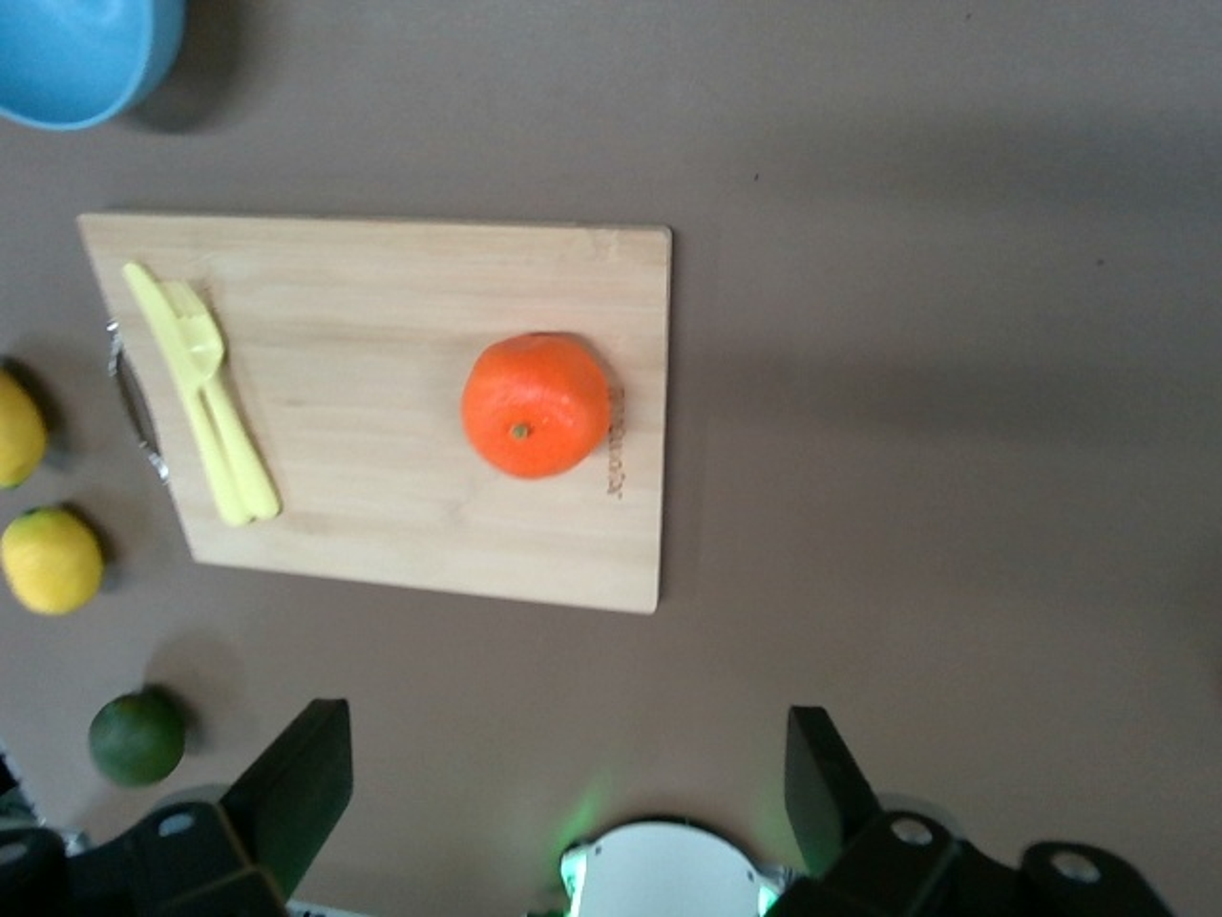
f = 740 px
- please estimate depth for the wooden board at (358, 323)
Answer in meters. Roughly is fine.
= 0.41
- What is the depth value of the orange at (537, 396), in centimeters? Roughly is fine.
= 35
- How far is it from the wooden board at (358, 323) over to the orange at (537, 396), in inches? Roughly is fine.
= 5
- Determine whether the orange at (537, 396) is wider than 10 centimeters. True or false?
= False.
